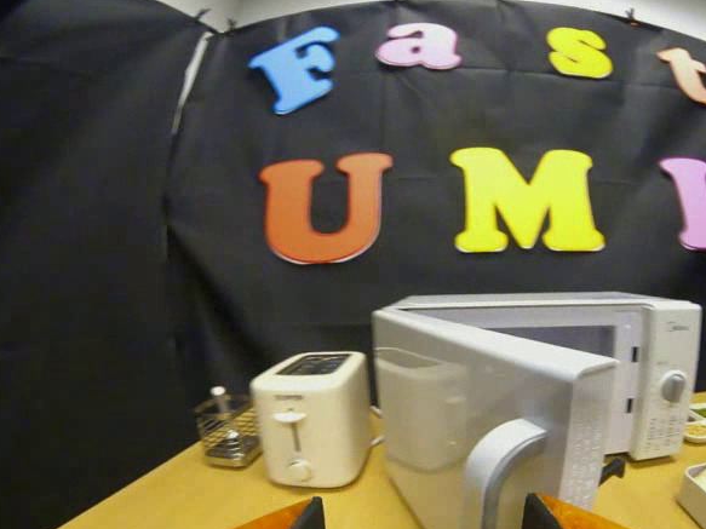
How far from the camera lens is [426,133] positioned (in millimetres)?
875

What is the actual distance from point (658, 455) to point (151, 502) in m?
0.674

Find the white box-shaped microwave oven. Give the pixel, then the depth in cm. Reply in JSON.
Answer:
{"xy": [630, 361], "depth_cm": 34.4}

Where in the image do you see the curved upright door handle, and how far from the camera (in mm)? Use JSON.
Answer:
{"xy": [480, 516], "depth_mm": 126}

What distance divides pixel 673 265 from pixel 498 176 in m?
0.486

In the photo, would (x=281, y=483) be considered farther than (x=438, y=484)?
Yes

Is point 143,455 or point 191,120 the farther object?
point 191,120

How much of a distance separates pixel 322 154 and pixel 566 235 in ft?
1.971

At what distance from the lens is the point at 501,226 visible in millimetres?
807

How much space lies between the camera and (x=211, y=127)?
92.5cm

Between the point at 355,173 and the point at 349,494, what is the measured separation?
2.430 feet

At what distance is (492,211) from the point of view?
81.5cm

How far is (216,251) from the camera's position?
0.875 metres

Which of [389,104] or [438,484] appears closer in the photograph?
[438,484]

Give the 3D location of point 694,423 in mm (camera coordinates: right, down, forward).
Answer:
(538, 264, 386)

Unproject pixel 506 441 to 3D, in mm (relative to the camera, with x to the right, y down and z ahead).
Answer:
(61, 81, 132)

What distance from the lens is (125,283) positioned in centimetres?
75.3

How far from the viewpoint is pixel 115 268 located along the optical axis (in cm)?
74.0

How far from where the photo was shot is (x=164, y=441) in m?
0.738
